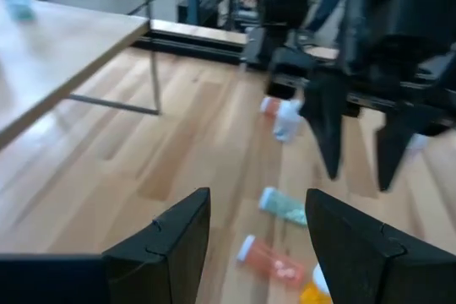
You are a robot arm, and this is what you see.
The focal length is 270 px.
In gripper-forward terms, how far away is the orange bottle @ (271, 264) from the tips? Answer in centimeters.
12.7 cm in the pointing direction.
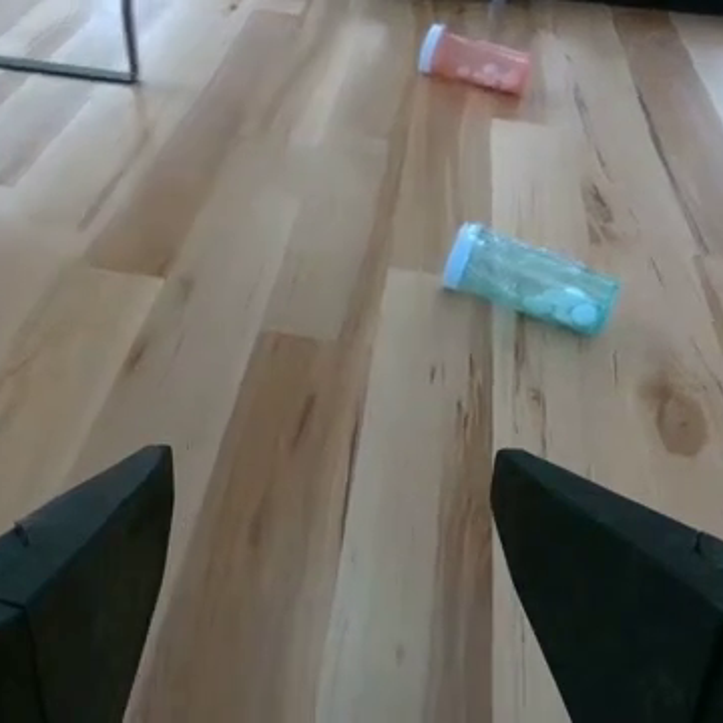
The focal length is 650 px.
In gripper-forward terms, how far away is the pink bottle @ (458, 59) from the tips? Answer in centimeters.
32.8 cm in the pointing direction.
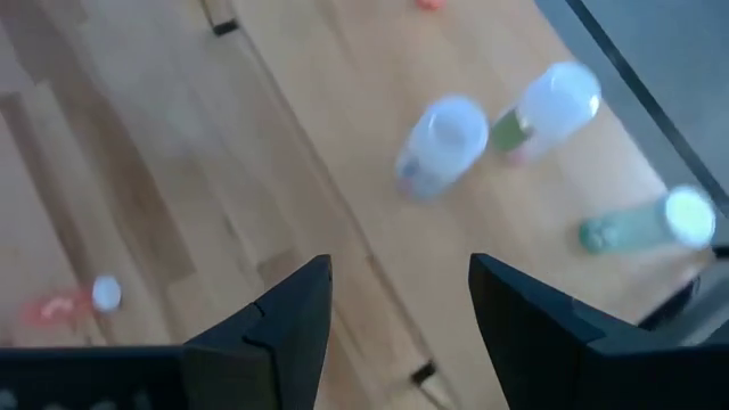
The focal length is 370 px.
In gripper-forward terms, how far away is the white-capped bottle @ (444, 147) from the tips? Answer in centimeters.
6.8 cm in the pointing direction.
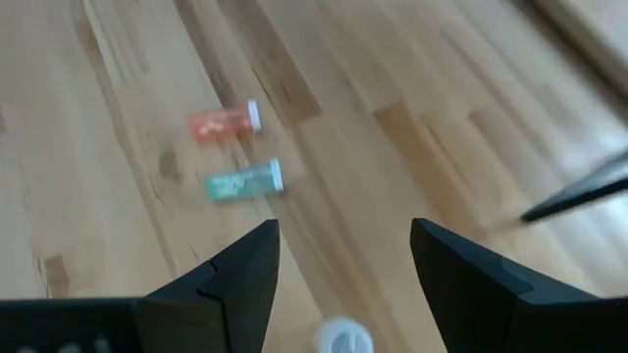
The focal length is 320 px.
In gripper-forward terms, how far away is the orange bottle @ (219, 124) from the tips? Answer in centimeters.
20.4 cm in the pointing direction.
